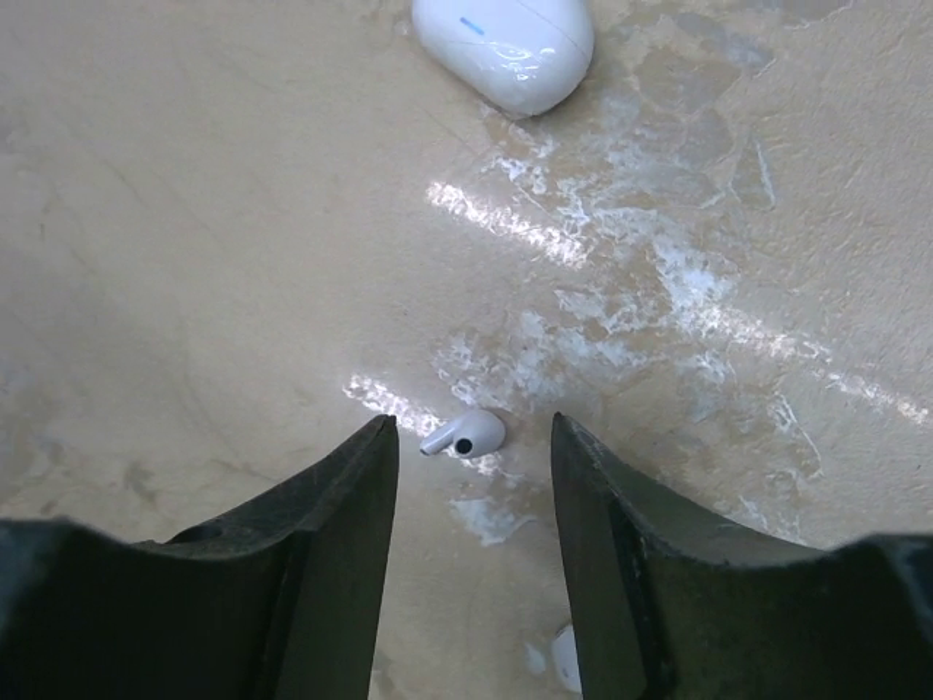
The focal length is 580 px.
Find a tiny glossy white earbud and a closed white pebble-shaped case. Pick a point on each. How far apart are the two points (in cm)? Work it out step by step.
Tiny glossy white earbud: at (467, 433), depth ~ 18.6 cm
Closed white pebble-shaped case: at (505, 53), depth ~ 17.4 cm
Offset across the image ~ 11.8 cm
Depth offset = 18.6 - 17.4 = 1.2 cm
Straight-line distance = sqrt(offset across the image**2 + depth offset**2) = sqrt(11.8**2 + 1.2**2) = 11.9 cm
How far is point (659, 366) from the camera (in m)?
0.177
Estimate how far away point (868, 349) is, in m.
0.158
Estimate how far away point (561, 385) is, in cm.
18.7
